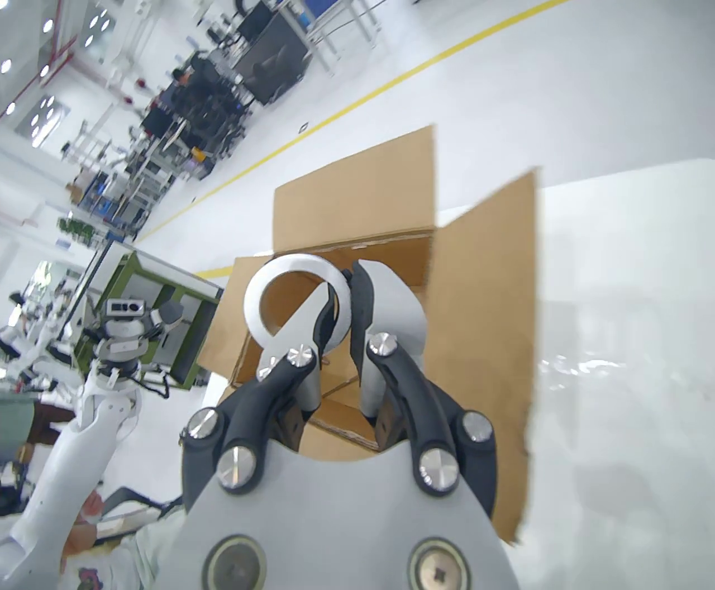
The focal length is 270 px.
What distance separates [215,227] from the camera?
2748 millimetres

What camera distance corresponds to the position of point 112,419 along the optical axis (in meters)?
0.443

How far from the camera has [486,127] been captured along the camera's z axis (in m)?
1.326

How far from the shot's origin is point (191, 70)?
3160mm

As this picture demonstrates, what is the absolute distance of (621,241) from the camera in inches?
11.89

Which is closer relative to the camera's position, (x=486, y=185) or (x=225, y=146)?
(x=486, y=185)

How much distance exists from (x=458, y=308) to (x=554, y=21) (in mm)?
2160

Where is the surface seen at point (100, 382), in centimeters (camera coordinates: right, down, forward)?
(-41.8, 16.2, 43.0)

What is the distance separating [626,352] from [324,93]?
10.297 feet

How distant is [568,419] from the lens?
28.1cm

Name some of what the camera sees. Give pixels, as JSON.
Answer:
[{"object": "silver metal ring", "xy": [296, 265]}]

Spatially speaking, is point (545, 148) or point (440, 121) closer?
point (545, 148)

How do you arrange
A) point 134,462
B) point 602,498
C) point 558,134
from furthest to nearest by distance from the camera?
point 134,462
point 558,134
point 602,498

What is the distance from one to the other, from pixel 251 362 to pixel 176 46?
622.1 centimetres

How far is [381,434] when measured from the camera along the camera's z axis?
0.290 ft

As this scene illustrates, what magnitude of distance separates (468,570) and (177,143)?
4515 millimetres

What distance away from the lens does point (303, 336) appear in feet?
0.314

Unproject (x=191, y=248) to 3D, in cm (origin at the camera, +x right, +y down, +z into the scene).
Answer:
(-171.5, -41.4, 289.1)
